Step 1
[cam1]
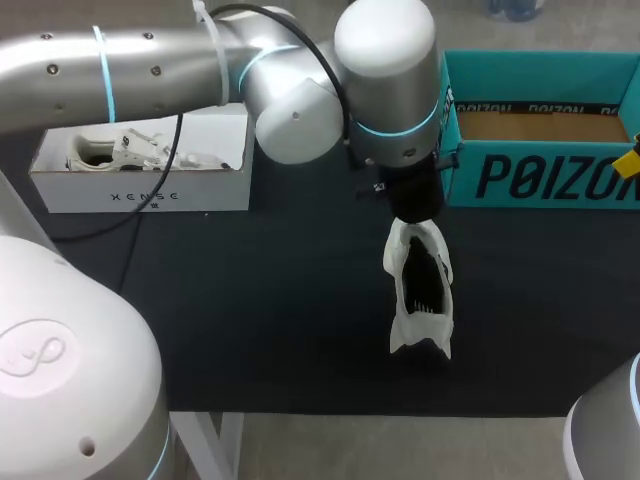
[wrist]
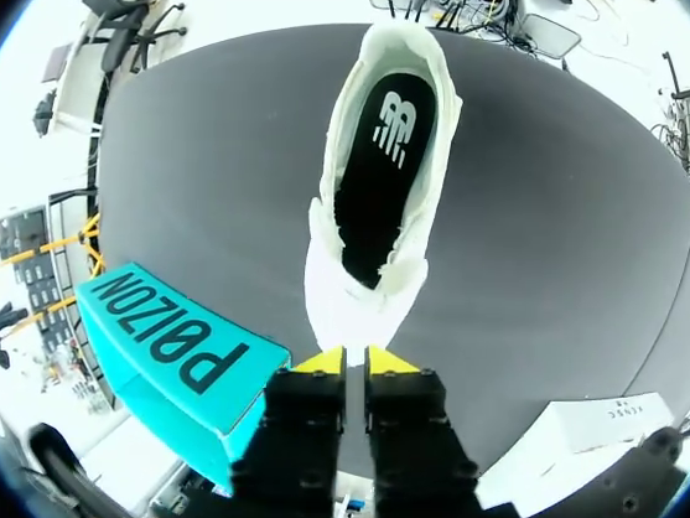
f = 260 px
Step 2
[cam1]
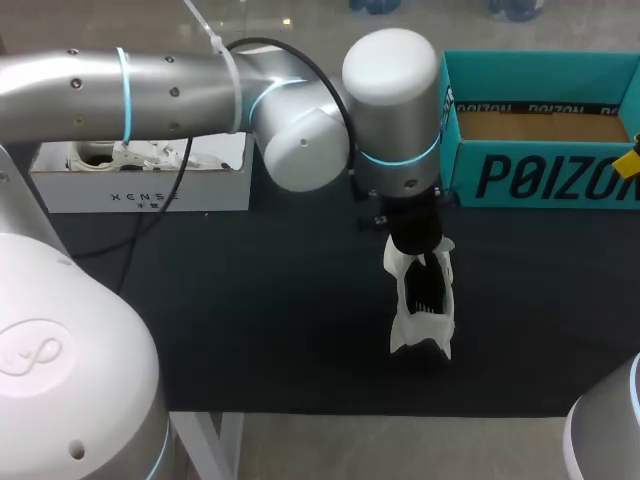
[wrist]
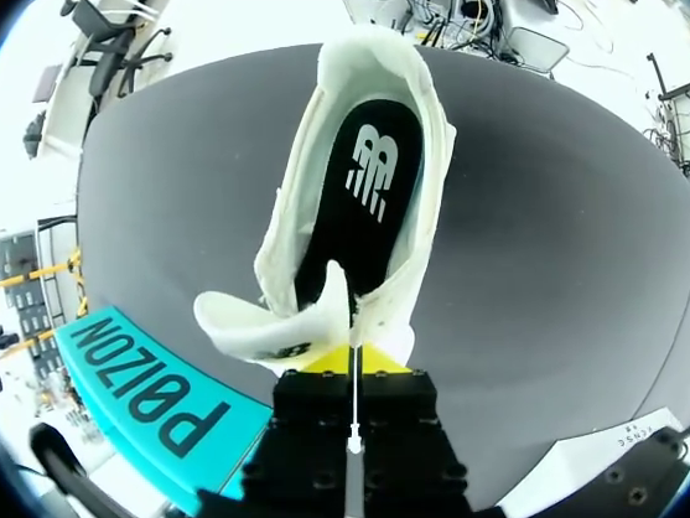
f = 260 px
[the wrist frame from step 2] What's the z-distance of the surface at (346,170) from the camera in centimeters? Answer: Approximately 16 cm
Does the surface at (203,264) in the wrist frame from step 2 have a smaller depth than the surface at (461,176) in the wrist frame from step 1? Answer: No
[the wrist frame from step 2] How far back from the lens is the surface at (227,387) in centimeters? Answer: Approximately 29 cm
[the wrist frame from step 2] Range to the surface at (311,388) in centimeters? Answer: Approximately 7 cm
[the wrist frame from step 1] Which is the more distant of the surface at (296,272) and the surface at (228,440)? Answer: The surface at (296,272)
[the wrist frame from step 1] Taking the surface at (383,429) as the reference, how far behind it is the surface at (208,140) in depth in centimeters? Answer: Approximately 22 cm
